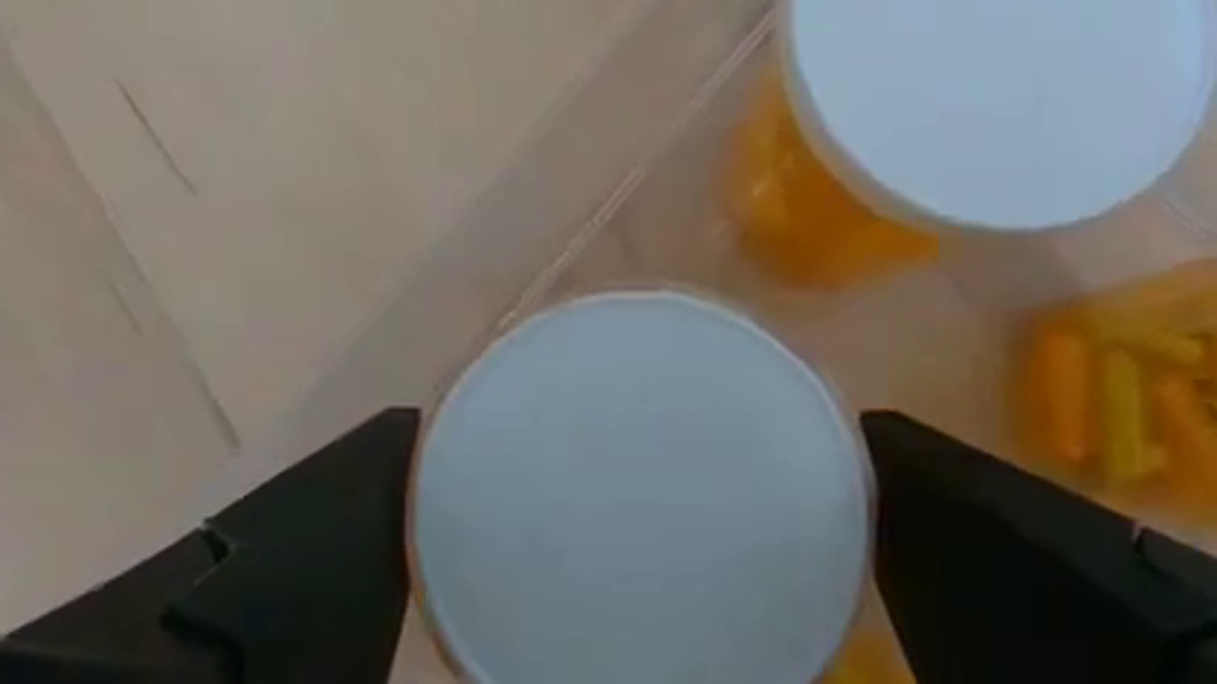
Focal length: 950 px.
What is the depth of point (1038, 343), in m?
0.158
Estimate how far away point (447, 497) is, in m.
0.090
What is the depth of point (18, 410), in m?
0.164
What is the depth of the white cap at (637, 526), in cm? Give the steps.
Physical span ~ 4.4 cm
Edges: (412, 526), (867, 526)
Span in the image = 867 - 412 = 455 px
Depth = focal length * physical span / span in the image = 950 * 4.4 / 455 = 9.2 cm
